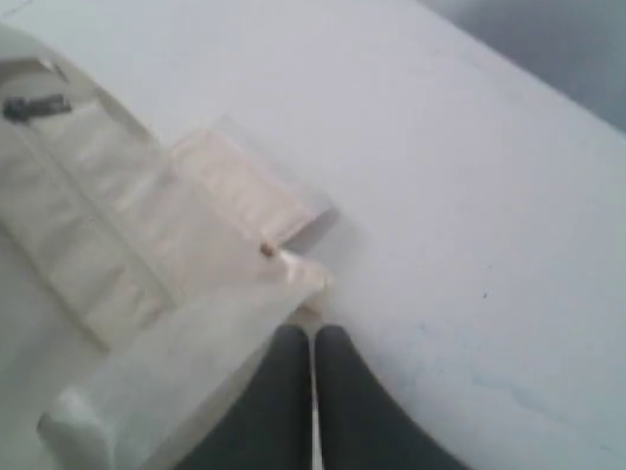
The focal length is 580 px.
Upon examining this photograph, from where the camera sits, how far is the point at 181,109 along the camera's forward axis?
17.14 inches

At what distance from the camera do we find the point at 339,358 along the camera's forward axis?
0.334 ft

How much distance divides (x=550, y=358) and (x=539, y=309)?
1.32 inches

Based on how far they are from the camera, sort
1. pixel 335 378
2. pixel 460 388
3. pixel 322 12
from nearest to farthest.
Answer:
pixel 335 378
pixel 460 388
pixel 322 12

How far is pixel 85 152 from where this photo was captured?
307 millimetres

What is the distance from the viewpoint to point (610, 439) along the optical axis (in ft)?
1.217

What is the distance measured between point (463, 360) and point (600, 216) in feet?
0.574

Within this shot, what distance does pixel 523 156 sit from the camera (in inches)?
18.60

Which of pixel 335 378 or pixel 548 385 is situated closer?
pixel 335 378

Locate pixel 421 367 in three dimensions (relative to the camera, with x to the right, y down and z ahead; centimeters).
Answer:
(6.8, 8.3, 37.2)

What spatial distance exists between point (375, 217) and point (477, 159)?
106 mm

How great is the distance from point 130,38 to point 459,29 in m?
0.318

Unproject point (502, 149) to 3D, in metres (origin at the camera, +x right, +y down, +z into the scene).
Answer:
(0.152, -0.069, 0.473)

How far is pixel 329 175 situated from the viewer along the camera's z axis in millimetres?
431

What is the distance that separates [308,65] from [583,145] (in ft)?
0.781

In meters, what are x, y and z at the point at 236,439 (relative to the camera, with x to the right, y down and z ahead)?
(-0.010, 0.027, 0.079)

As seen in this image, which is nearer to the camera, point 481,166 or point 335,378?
point 335,378

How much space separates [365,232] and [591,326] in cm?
16.6

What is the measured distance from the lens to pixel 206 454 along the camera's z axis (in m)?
0.076

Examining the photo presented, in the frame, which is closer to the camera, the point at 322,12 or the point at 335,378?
the point at 335,378

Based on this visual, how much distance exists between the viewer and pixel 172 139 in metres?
0.420

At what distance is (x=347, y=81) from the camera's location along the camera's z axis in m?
0.480

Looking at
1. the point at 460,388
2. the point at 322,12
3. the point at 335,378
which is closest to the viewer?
the point at 335,378
